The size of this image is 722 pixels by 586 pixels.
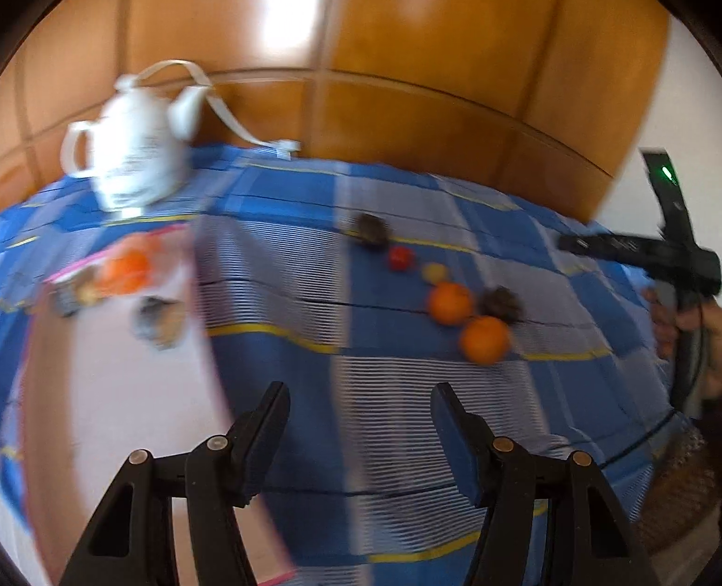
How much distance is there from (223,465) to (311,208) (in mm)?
316

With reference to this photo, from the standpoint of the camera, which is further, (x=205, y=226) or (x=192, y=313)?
(x=205, y=226)

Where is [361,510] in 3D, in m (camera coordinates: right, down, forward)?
(0.000, 0.127, 0.132)

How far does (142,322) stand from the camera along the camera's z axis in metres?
0.156

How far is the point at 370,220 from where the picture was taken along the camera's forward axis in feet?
0.975

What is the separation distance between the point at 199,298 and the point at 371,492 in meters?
0.197

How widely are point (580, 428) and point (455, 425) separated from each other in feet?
0.745

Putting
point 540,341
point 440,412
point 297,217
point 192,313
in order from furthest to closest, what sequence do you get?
1. point 297,217
2. point 540,341
3. point 192,313
4. point 440,412

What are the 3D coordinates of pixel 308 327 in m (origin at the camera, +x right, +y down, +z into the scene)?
(-0.042, 0.027, 0.222)

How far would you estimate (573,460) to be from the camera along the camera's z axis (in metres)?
0.055

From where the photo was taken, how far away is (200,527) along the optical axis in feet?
0.122

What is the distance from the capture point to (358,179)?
0.418m

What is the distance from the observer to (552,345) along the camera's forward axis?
261 mm

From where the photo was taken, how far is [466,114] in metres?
0.429

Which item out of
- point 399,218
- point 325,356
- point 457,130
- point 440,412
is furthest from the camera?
point 457,130

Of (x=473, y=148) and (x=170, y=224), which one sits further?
(x=473, y=148)

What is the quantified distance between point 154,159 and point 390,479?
41.6cm

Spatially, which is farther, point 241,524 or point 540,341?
point 540,341

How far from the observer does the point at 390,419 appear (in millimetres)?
181

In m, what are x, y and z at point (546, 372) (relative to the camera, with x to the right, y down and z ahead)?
(0.185, 0.076, 0.233)

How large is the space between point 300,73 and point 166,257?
0.368 m

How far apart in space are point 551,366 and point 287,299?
0.876ft

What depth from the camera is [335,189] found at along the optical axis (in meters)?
0.385
